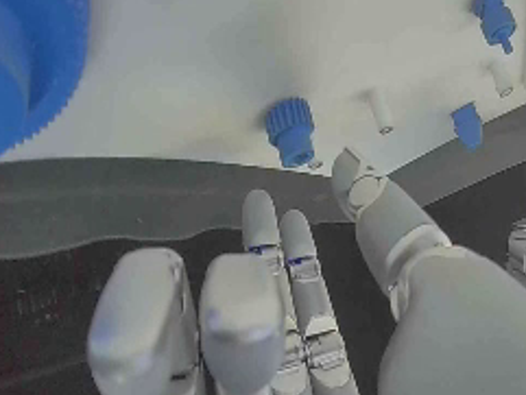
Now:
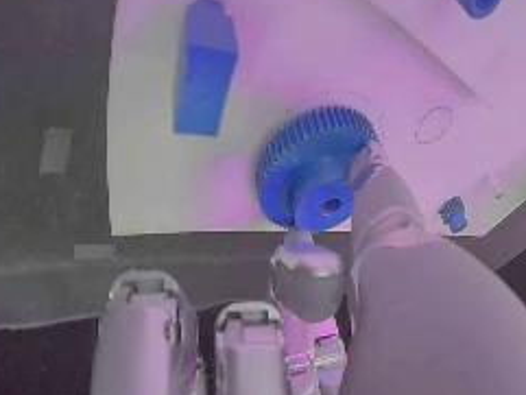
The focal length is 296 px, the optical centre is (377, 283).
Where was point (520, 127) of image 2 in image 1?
[441, 24]
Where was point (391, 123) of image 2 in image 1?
out of view
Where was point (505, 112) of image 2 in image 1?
out of view
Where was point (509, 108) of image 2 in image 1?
out of view
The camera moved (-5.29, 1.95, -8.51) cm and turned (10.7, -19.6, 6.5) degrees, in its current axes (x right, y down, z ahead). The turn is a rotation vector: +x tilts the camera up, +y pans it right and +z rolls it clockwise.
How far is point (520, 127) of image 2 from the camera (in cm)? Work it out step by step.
Same point in image 1: (441, 24)
Lens distortion: too large to triangulate
Depth ~ 19.0 cm
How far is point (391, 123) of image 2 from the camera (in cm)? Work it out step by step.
Same point in image 1: out of view, so can't triangulate
Depth ~ 13.7 cm
